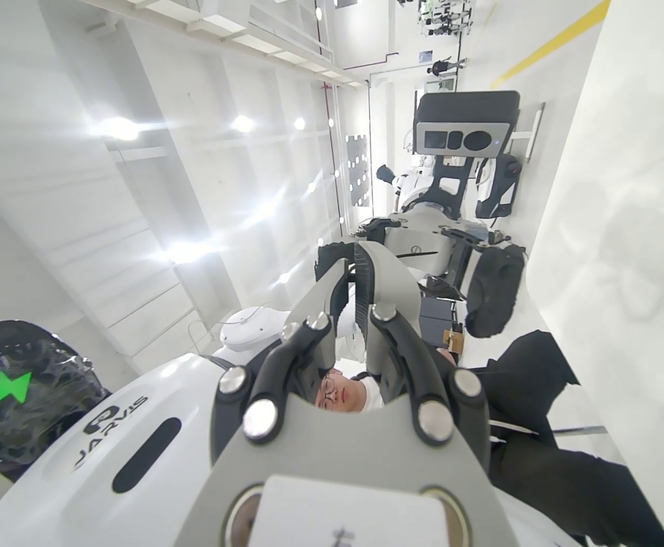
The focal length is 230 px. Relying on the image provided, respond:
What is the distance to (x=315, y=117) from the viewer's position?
5864mm

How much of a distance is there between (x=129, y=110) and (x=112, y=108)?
204 mm

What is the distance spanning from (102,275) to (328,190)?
4.846 metres

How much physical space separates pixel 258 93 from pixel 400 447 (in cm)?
572.6

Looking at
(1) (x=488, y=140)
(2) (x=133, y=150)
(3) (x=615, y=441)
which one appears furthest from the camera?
(2) (x=133, y=150)

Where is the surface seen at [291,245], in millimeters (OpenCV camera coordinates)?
(-1430, -240, 5490)

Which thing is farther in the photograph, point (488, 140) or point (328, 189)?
point (328, 189)

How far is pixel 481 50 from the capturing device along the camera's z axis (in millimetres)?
4361

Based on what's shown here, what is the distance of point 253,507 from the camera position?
0.049 meters

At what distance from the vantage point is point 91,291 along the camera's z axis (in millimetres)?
2703

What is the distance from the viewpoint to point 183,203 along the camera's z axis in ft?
11.626

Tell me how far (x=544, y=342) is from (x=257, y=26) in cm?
591.0

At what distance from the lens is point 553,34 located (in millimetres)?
1940

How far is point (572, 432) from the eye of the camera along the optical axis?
949mm

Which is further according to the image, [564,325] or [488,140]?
[564,325]

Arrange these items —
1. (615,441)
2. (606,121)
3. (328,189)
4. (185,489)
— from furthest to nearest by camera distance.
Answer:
(328,189), (606,121), (185,489), (615,441)

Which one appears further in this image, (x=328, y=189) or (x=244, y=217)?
(x=328, y=189)

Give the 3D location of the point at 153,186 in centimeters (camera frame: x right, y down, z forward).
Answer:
(-275.6, -97.0, 320.8)

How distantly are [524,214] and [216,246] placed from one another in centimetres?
433.7

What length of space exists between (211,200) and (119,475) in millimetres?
4298

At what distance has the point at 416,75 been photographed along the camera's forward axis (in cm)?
557.5

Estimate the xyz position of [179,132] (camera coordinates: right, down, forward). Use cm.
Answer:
(-252.0, -180.1, 337.5)

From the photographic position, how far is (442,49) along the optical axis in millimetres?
5216
